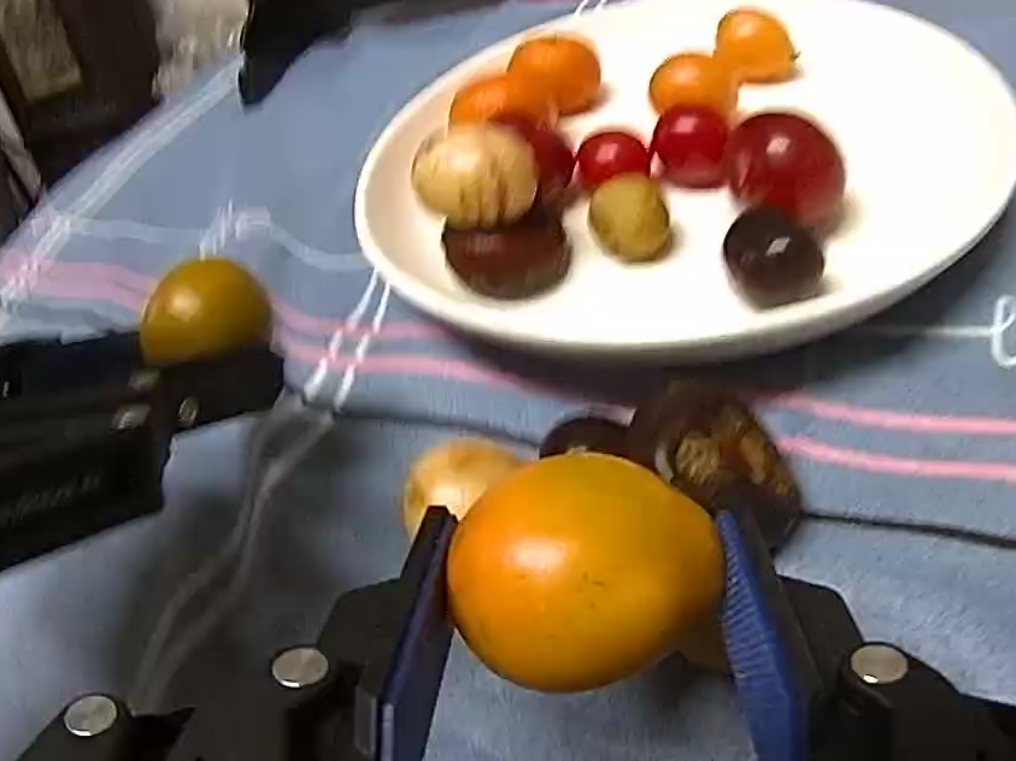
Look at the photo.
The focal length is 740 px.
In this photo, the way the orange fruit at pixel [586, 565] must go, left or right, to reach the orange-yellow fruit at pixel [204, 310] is left.
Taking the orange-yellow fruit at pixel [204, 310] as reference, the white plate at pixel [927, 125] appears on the right side in the photo.
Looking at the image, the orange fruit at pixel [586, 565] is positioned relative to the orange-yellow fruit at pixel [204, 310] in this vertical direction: down.
